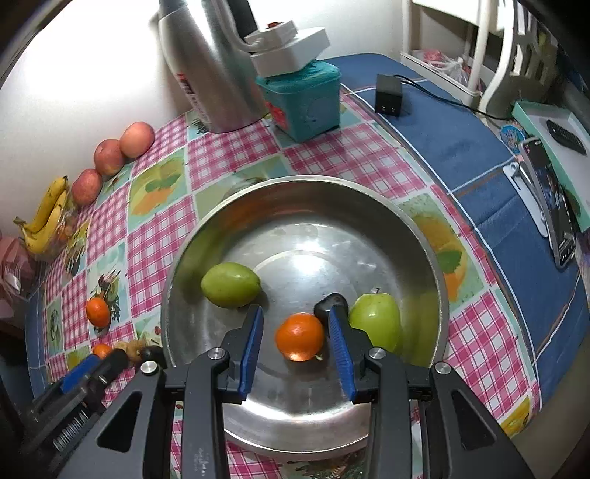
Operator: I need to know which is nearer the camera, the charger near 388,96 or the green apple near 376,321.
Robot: The green apple.
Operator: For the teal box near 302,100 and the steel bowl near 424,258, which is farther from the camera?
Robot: The teal box.
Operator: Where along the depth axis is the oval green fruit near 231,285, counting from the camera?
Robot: 0.166m.
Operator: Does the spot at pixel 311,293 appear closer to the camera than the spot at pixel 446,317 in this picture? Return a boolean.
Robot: False
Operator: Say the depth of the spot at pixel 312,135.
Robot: 0.247m.
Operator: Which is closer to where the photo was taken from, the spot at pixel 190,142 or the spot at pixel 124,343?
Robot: The spot at pixel 124,343.
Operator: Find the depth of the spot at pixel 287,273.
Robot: 0.199m.
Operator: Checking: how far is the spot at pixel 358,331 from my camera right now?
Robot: 0.093m.
